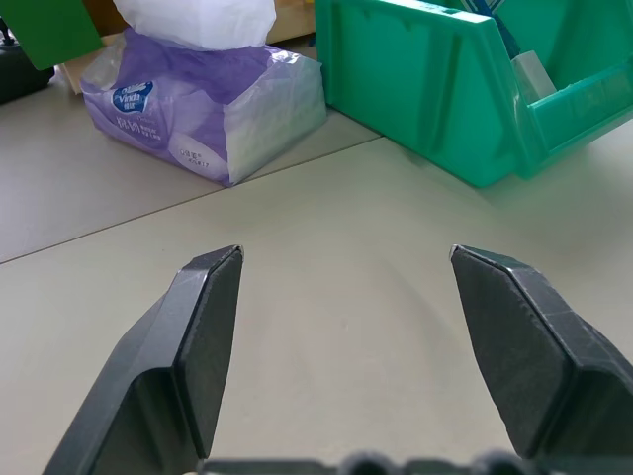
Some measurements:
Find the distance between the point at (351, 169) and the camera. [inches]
9.0in
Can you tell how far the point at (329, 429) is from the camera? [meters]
0.120m
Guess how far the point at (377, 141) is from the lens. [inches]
9.7in
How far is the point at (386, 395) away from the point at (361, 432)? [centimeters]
1.5cm
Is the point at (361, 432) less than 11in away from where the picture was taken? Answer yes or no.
yes
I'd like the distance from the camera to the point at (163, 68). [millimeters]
230mm
